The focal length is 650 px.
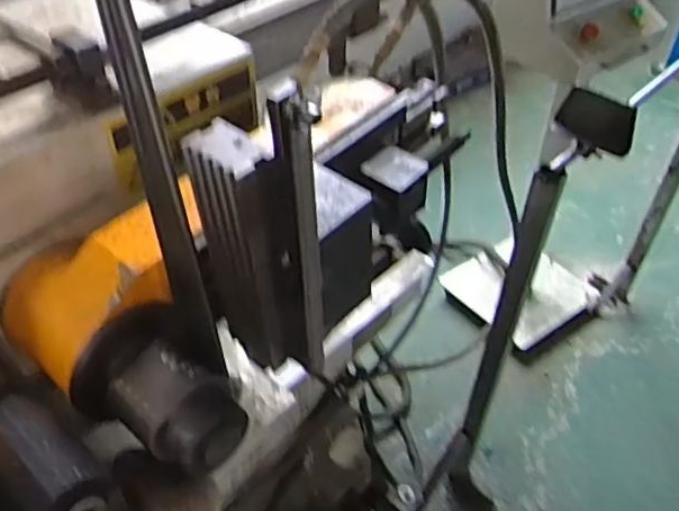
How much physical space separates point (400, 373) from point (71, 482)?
158.1 centimetres

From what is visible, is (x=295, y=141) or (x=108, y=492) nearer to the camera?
(x=295, y=141)

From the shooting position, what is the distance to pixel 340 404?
1574 mm

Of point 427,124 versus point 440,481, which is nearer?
point 427,124

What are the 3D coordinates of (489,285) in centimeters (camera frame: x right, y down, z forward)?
(52.8, 10.5, 231.9)

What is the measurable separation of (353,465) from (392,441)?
303 millimetres

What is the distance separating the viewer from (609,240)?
8.428ft

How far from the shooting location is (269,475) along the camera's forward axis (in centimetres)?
142.4

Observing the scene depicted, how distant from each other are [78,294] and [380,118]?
14.49 inches

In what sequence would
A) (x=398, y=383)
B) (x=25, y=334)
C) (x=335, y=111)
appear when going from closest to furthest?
(x=25, y=334) < (x=335, y=111) < (x=398, y=383)

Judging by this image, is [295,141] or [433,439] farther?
[433,439]

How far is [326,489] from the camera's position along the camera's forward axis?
5.040 feet

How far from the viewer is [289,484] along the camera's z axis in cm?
147.2

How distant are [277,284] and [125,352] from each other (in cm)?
15.9

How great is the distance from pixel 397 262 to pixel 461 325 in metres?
0.594

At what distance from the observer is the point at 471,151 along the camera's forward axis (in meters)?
2.306

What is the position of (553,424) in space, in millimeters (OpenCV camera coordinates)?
(623, 493, 1916)

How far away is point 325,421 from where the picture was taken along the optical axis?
5.114 feet

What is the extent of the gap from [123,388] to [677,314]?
225.6cm

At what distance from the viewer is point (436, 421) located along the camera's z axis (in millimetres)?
1916

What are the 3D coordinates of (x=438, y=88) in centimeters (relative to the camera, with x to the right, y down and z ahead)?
(12.0, -20.2, 80.0)

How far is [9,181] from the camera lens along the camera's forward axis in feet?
1.939

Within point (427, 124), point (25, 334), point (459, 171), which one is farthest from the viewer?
point (459, 171)
